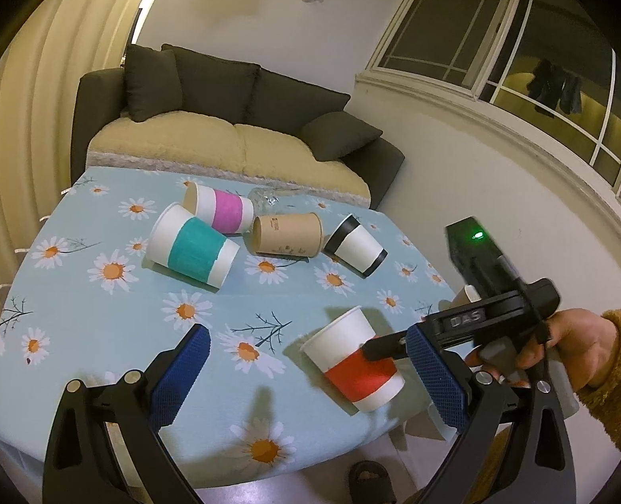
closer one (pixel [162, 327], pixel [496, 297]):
pixel [496, 297]
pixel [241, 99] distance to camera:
40.8 inches
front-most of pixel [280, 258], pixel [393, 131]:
pixel [280, 258]
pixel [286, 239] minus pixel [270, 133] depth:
-29.5 inches
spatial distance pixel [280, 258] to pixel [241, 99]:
42.4 inches
